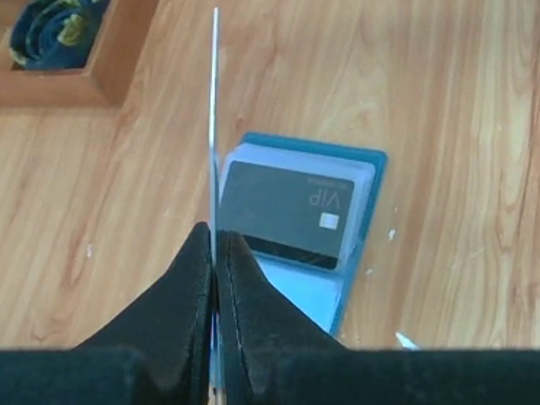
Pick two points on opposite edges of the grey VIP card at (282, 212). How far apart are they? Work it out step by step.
Actual size ≈ 5.2 cm
Edges: (274, 254), (291, 171)
Size in pixels = √((291 − 274)² + (254 − 171)²) = 85 px
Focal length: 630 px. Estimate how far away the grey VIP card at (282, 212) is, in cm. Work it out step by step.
Depth = focal length × actual size / size in pixels = 630 × 5.2 / 85 = 38.5 cm
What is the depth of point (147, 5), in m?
0.536
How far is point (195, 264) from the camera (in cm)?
11.7
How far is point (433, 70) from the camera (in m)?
0.412
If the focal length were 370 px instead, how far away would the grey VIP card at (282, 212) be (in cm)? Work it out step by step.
Depth = focal length × actual size / size in pixels = 370 × 5.2 / 85 = 22.6 cm
